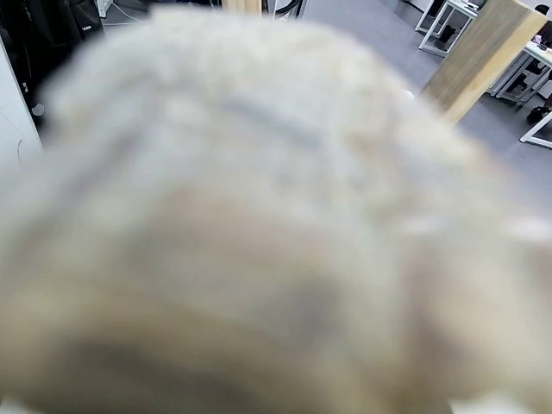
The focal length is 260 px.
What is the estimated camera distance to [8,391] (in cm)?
9.7

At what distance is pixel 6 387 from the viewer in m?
0.10

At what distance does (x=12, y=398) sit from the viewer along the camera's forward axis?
0.329ft
